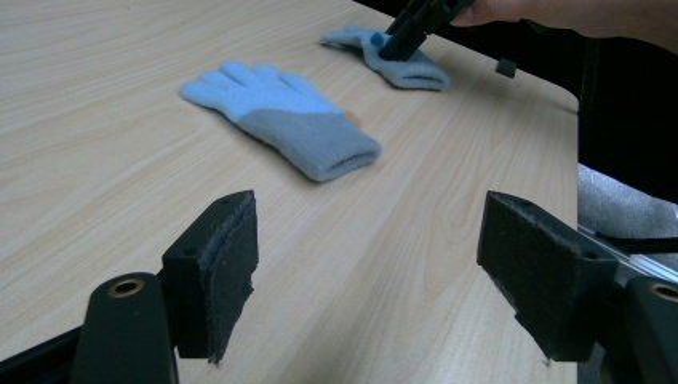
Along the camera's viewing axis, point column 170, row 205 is 166 millimeters out.
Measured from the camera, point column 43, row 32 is 247 millimeters away.
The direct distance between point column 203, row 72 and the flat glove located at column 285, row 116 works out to 85 millimeters.
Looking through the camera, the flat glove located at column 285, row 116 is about 212 millimeters away.
